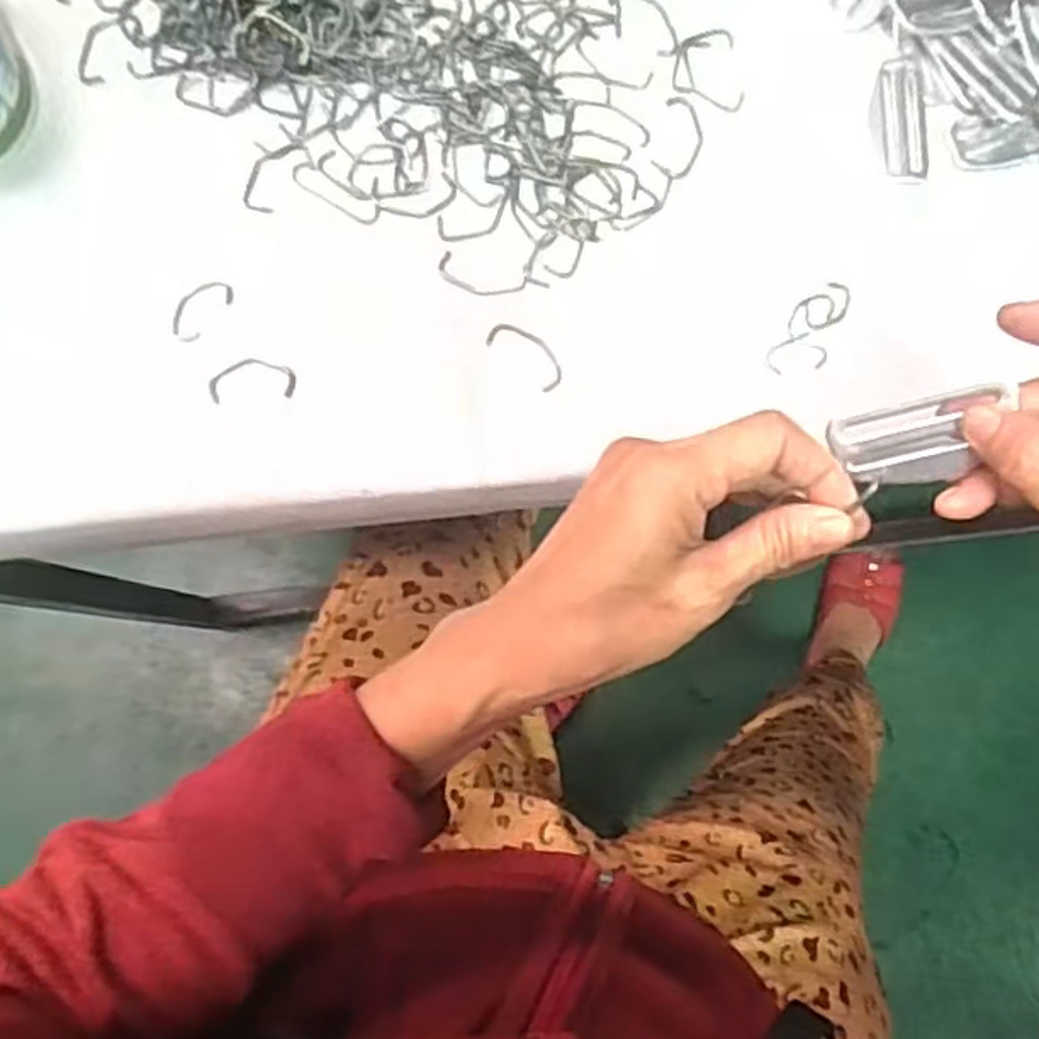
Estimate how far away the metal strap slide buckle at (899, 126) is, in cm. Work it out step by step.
Opposite edges: (895, 58), (902, 180)
True span ≈ 5.9 cm
Span in the image = √((902 - 895)² + (180 - 58)²) = 122 px
Focal length ≈ 980 px
Depth = focal length × true span / span in the image = 980 × 5.9 / 122 = 47.4 cm
